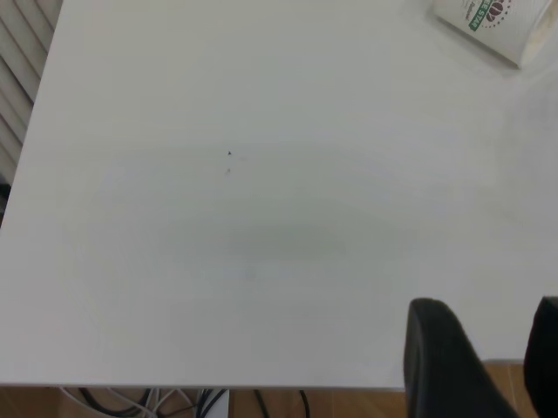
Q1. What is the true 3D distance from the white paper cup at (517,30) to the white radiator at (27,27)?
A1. roughly 678 millimetres

